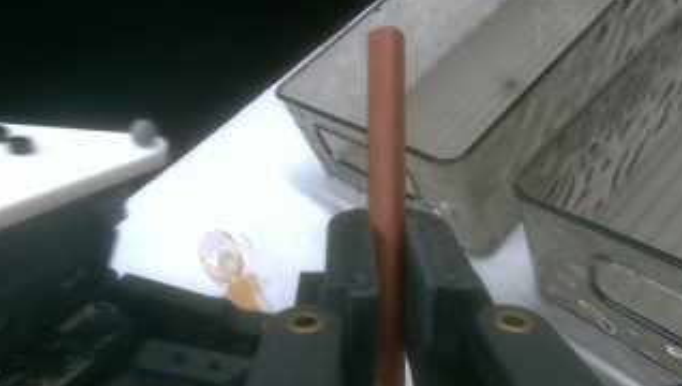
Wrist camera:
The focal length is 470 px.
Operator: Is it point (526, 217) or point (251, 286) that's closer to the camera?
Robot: Between point (526, 217) and point (251, 286), the lens is nearest to point (526, 217).
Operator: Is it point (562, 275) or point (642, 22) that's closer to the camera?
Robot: Between point (562, 275) and point (642, 22), the lens is nearest to point (562, 275).
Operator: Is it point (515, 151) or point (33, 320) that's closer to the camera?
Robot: Between point (515, 151) and point (33, 320), the lens is nearest to point (33, 320).
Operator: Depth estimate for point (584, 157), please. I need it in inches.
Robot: Looking through the camera, point (584, 157) is about 8.1in away.
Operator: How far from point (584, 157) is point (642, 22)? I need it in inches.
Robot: Point (642, 22) and point (584, 157) sit about 4.0in from each other.
